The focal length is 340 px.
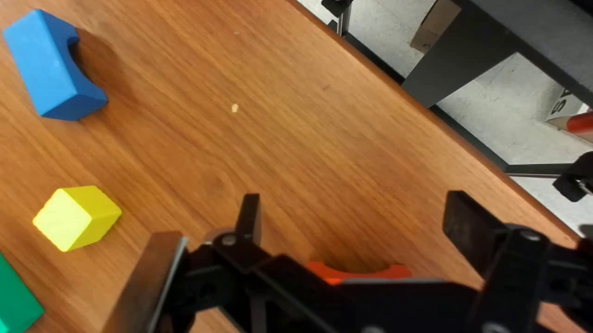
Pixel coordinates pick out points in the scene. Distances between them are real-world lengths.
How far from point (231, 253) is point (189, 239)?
0.422ft

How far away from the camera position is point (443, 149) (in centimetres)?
20.1

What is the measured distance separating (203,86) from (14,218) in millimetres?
164

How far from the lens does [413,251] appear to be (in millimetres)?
203

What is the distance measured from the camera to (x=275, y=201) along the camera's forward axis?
21.4 centimetres

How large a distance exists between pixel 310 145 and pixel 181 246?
11.9 cm

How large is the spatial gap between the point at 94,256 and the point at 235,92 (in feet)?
0.480

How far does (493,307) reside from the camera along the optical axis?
0.246 feet

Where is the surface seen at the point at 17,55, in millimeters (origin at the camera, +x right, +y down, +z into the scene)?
(-169, -69, 207)

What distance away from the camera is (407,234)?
20.3 cm

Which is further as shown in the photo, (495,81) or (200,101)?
(495,81)

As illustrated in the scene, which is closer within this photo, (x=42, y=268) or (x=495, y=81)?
(x=42, y=268)

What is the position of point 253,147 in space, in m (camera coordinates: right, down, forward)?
(-0.028, -0.013, 0.215)

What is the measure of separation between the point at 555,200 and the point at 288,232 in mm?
996

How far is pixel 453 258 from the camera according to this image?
200mm

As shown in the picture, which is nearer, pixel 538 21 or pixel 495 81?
pixel 538 21

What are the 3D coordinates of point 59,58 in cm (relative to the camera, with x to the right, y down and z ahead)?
(-14.2, -6.5, 20.3)

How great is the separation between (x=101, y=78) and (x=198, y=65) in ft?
0.225

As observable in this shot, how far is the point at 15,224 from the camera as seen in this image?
239 mm

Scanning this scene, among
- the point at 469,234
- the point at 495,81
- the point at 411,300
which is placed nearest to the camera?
the point at 411,300

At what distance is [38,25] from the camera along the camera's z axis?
204 mm

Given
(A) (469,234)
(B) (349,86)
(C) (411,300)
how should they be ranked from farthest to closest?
(B) (349,86) → (A) (469,234) → (C) (411,300)

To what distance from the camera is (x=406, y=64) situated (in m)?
0.985
